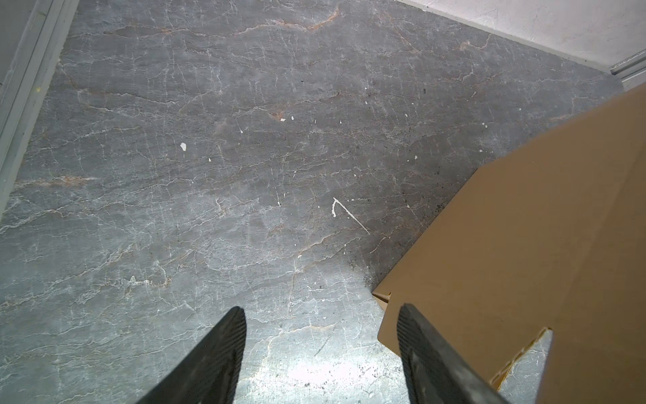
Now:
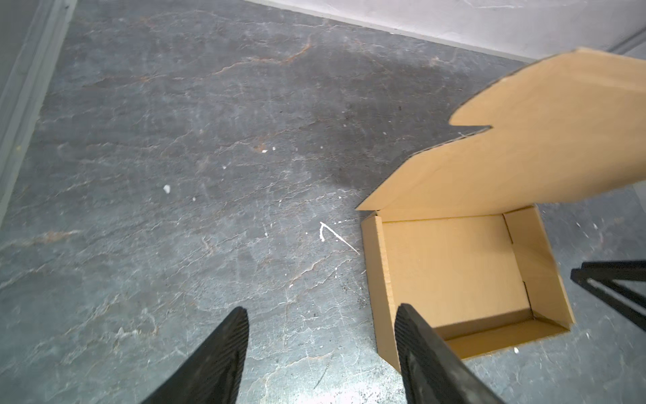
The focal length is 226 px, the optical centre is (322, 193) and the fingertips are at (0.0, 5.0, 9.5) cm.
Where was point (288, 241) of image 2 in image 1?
[300, 213]
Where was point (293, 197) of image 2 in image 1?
[308, 169]
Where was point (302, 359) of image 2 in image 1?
[305, 327]
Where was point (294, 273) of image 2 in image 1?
[303, 244]
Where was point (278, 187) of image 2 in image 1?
[293, 157]
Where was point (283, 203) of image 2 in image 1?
[298, 175]
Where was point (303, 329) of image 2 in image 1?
[308, 299]
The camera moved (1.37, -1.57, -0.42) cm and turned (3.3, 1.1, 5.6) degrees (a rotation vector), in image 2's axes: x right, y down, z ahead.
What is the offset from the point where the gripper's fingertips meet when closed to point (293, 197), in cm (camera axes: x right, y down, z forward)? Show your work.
In image 1: (308, 169)
Lens distortion: small, but non-square pixels can throw off triangulation
Depth by eye ≈ 32.0 cm
Right of the camera = (x − centre x) × depth ÷ focal length = (293 − 322) × 32.0 ÷ 226 = -4.1 cm
Down from the camera = (y − centre y) × depth ÷ focal length = (197 − 193) × 32.0 ÷ 226 = 0.6 cm
Offset = (right, down, depth) − fingertips = (-4.1, 0.6, 32.0) − (0.0, 5.0, 9.5) = (-4.1, -4.4, 22.5) cm
Between the fingers? no
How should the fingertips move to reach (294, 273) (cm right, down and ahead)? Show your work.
In image 1: (303, 244)
Lens distortion: small, but non-square pixels can throw off triangulation
Depth by eye ≈ 29.3 cm
Right of the camera ≈ -3.6 cm
Down from the camera ≈ 9.7 cm
Offset = (right, down, depth) − fingertips = (-3.6, 9.7, 29.3) − (0.0, 5.0, 9.5) = (-3.6, 4.7, 19.8) cm
Between the fingers? no
